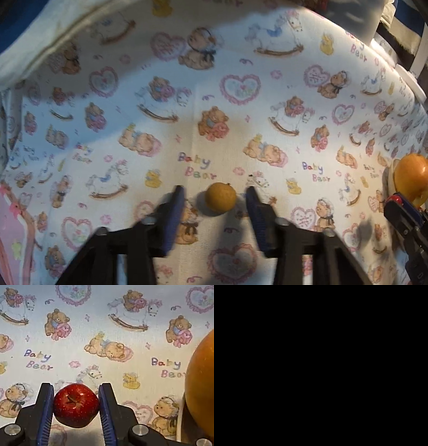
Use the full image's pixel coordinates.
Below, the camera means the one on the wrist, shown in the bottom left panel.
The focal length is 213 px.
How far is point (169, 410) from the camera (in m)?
0.154
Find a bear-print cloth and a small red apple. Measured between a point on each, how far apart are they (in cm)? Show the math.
Bear-print cloth: at (76, 309), depth ≈ 22.3 cm
Small red apple: at (76, 404), depth ≈ 11.1 cm
Gap across the image ≈ 6.5 cm
Depth gap = 22.3 - 11.1 = 11.2 cm
Distance = sqrt(gap across the image^2 + depth gap^2) = sqrt(6.5^2 + 11.2^2) = 12.9 cm
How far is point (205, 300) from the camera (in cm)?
18.3
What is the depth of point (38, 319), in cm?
23.7
